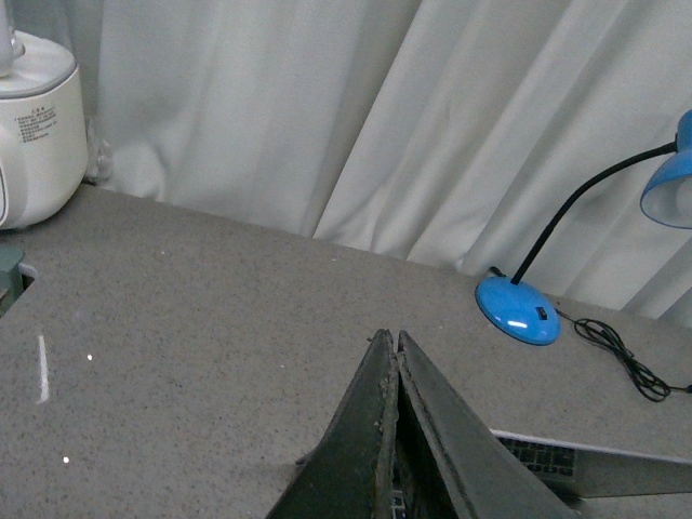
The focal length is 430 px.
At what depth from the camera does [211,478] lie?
1.156ft

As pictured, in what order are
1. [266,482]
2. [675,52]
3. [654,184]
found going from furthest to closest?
[675,52]
[654,184]
[266,482]

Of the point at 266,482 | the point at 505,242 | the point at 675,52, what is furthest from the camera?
the point at 505,242

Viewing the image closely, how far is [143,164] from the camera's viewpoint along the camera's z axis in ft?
2.076

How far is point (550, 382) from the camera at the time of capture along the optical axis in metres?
0.585

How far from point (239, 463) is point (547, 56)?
560 millimetres

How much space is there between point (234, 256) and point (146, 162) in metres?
0.205

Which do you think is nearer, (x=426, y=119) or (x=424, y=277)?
(x=426, y=119)

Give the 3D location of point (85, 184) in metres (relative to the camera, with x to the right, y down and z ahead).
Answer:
(-0.365, -0.114, 0.602)

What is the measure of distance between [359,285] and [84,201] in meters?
0.390

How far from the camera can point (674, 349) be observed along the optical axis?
0.758 meters

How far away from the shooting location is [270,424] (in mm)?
408

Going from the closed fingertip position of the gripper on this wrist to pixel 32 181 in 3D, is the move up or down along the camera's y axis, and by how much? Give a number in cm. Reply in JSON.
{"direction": "up", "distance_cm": 10.8}

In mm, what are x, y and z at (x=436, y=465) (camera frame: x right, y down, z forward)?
(14, 30, 64)

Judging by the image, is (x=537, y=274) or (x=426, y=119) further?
(x=537, y=274)

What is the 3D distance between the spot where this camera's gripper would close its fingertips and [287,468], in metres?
0.327

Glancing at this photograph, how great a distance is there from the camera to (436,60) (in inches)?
21.04

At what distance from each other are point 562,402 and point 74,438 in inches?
21.65

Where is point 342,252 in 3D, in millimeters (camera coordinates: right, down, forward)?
(-5, -20, 674)

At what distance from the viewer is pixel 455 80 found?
56.0 centimetres

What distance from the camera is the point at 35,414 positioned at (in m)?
0.349

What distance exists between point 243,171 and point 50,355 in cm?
32.5

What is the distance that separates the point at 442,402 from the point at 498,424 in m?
0.481

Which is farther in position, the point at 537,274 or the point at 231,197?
the point at 537,274

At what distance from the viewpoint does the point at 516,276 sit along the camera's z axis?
0.690 metres

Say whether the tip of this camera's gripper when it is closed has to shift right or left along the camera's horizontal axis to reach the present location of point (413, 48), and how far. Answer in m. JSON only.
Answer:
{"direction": "right", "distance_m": 0.070}

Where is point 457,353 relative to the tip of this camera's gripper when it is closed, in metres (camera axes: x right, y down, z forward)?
(0.139, 0.098, 0.473)
